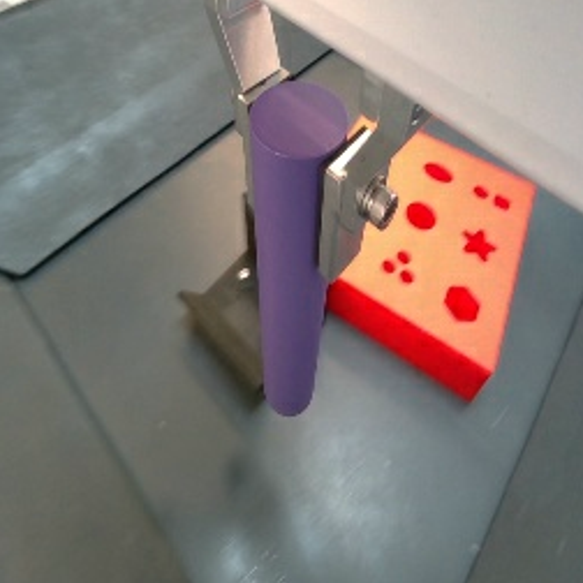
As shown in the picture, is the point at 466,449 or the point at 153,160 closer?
the point at 466,449

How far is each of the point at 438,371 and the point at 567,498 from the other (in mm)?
123

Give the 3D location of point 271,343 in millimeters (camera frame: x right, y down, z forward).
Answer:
(-10, 20, 189)

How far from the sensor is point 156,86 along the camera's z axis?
0.507 m

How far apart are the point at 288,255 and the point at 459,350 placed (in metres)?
0.255

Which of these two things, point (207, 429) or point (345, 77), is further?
point (345, 77)

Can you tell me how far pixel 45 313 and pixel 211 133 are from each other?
294 millimetres

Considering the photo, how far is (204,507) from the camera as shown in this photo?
31.5 centimetres

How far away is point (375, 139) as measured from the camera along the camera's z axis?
0.108m

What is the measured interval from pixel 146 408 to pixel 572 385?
421 mm

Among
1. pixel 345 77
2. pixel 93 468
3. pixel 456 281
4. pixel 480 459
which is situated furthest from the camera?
pixel 345 77

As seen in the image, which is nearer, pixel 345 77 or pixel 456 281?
pixel 456 281

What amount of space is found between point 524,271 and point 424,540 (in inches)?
11.23

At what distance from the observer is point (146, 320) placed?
401 millimetres

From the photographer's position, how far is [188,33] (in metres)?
0.535

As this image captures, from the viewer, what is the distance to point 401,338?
0.372m

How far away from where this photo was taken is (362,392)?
37.0 cm

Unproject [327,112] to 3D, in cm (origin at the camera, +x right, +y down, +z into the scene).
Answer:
(1.2, -4.7, 12.5)

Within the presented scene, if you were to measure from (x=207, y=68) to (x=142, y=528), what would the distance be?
1.571 feet

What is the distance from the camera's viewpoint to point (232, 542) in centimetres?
30.4

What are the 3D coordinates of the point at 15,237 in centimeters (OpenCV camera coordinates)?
(-32.6, -4.8, 41.5)

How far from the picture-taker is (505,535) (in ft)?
0.972

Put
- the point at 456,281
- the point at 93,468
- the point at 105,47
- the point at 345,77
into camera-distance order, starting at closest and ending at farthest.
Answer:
1. the point at 93,468
2. the point at 456,281
3. the point at 105,47
4. the point at 345,77
